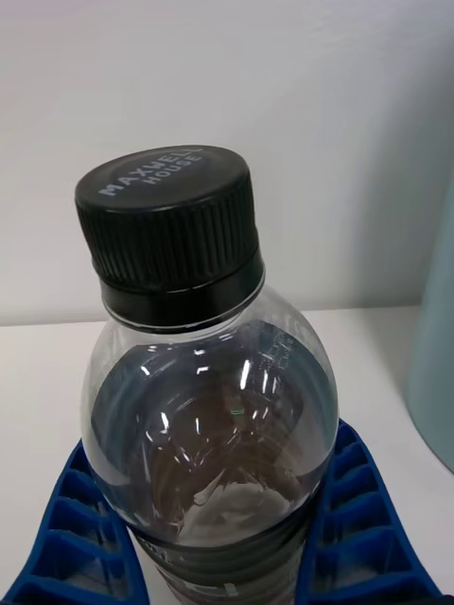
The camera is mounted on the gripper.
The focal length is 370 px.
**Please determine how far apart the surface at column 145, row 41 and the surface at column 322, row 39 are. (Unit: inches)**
About 3.9 in

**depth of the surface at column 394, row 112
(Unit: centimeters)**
About 21.8 cm

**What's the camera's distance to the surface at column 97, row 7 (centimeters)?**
About 20.1 cm

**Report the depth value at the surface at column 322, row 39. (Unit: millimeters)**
About 200 mm

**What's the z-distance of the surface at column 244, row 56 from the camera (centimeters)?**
About 20.8 cm

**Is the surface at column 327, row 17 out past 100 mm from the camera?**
Yes

